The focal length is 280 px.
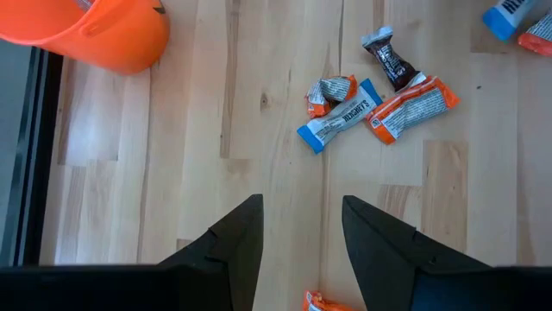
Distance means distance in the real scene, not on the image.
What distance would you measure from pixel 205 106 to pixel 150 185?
11.5 cm

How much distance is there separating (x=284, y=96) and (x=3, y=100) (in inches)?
14.28

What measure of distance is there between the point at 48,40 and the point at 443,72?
1.209ft

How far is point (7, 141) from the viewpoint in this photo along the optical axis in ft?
1.146

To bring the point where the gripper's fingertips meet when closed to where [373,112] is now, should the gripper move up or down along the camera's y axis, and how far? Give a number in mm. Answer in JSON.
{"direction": "up", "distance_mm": 66}

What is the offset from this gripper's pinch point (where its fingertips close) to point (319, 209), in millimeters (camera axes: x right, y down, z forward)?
(34, 36, 189)

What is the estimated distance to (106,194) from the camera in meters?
0.340

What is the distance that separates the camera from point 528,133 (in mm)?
271

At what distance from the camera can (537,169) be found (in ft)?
0.878

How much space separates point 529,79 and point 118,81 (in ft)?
1.499

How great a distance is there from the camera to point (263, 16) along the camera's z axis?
32.5 centimetres

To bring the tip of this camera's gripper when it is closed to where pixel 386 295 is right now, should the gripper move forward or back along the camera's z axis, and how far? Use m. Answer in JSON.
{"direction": "back", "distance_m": 0.037}

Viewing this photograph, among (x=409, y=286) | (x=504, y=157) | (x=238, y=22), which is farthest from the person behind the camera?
(x=238, y=22)

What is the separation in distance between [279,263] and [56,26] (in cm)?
35.3

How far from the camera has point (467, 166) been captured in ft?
0.912

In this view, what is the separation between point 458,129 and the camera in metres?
0.282

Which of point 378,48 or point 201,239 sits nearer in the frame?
point 201,239

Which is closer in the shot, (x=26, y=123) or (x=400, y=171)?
(x=400, y=171)

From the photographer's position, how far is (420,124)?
28.8 cm

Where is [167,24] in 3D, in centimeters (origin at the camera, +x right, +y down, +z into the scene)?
(-13.4, -16.2, 33.6)

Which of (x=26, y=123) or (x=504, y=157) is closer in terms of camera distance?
(x=504, y=157)

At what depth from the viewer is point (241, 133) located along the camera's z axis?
31.8 cm

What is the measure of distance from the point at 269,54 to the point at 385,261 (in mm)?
289

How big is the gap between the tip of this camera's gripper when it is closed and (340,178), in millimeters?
196

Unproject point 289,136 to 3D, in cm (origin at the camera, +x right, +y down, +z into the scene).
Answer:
(1.2, -2.3, 30.9)

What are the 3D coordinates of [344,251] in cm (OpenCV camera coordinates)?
(6.9, 9.8, 29.1)

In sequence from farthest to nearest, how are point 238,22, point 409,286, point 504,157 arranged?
point 238,22
point 504,157
point 409,286
